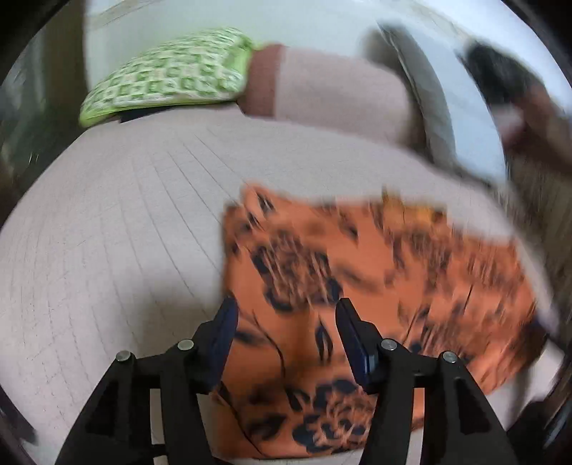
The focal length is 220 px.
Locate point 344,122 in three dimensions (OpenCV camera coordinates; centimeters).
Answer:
(16.3, -32.7, 51.3)

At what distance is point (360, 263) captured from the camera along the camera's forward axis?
0.21 metres

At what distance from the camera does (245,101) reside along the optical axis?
0.50 metres

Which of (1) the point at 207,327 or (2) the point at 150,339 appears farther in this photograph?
(2) the point at 150,339

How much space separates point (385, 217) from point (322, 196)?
105 mm

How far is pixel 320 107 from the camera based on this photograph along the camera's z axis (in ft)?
1.63

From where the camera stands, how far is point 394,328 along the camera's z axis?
17.1cm

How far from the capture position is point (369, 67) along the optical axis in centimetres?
46.1

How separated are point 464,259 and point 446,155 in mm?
355

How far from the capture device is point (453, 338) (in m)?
0.17

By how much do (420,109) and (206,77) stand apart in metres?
0.60

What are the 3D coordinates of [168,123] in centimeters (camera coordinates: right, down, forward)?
(-31.0, -32.1, 46.5)

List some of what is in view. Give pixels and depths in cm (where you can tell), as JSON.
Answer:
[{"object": "quilted bed", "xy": [125, 215]}, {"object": "orange floral garment", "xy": [375, 286], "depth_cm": 19.8}]

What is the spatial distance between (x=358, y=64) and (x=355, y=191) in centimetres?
46.4

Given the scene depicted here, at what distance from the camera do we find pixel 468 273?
22.4 centimetres

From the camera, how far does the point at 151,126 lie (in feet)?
1.50

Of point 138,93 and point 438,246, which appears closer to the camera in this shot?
point 438,246

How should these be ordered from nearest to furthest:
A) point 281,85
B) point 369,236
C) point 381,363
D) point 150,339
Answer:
point 381,363, point 150,339, point 369,236, point 281,85
